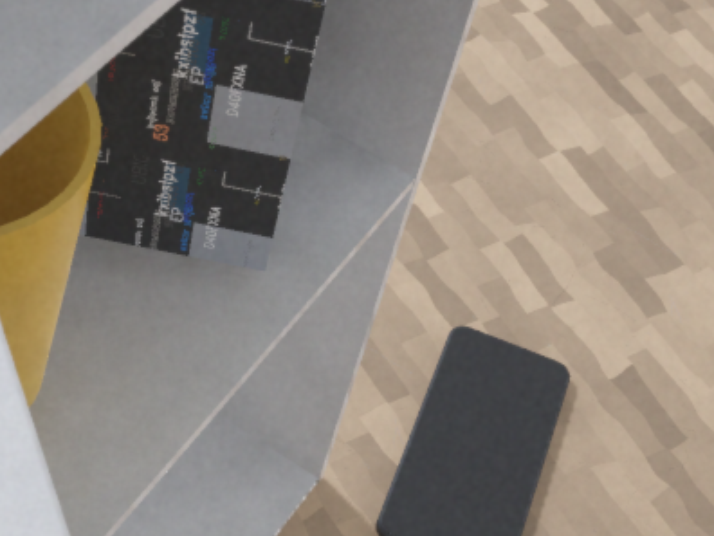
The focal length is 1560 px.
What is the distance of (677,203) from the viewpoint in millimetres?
931

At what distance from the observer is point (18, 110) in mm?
277

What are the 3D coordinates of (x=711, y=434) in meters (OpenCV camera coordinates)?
(0.187, 0.088, 0.828)

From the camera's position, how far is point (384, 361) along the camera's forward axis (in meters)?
0.82

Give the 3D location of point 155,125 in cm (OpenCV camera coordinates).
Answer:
(-6.4, -4.5, 49.8)

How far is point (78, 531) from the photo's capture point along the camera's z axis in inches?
18.55

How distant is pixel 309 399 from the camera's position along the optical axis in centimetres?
72.0

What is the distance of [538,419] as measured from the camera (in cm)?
80.2

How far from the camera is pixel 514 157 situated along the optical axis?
0.93 metres

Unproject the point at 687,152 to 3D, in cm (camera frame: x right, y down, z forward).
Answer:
(20.2, -7.0, 96.1)

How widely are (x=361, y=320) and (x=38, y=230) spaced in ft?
0.90

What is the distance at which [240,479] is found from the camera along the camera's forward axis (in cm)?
74.9

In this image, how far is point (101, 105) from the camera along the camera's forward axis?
493 millimetres

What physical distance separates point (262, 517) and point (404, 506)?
7.0 cm
